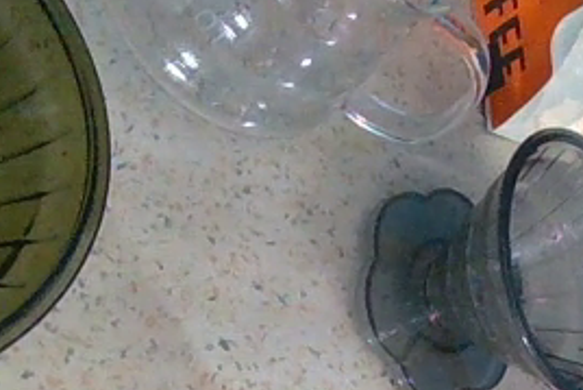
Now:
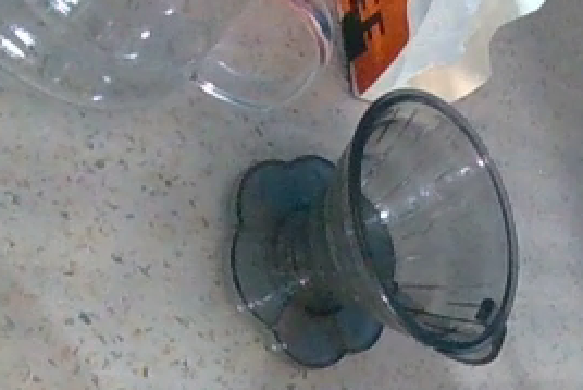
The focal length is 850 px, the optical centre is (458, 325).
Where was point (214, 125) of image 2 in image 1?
[355, 155]
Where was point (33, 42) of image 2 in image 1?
[196, 67]
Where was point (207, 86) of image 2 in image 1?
[355, 116]
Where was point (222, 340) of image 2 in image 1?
[351, 373]
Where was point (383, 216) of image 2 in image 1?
[516, 255]
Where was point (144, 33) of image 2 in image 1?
[305, 62]
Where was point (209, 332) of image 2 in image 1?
[339, 364]
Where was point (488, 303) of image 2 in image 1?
out of view
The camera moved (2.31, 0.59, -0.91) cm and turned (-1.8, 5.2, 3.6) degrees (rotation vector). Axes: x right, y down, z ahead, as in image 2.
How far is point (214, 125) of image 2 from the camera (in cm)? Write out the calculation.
Match in image 1: (355, 155)
Lens distortion: small
With the camera's turn undone = (355, 155) rotated by (1.8, -5.2, -3.6) degrees = (263, 134)
Parallax in x = 263 − 214 = 49 px
Pixels from centre = 263 − 458 = -195 px
Depth = (focal length × move right − pixels from centre × move ahead) ÷ parallax = (850 × 2.31 − (-195) × (-0.91)) ÷ 49 = (1963.5 − 177.45) ÷ 49 = 1786.05 ÷ 49 = 36.4 cm
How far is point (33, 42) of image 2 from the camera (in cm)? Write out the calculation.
Match in image 1: (196, 67)
Lens distortion: small
With the camera's turn undone = (196, 67) rotated by (1.8, -5.2, -3.6) degrees = (88, 48)
Parallax in x = 88 − 33 = 55 px
Pixels from centre = 88 − 458 = -370 px
Depth = (focal length × move right − pixels from centre × move ahead) ÷ parallax = (850 × 2.31 − (-370) × (-0.91)) ÷ 55 = (1963.5 − 336.7) ÷ 55 = 1626.8 ÷ 55 = 29.6 cm
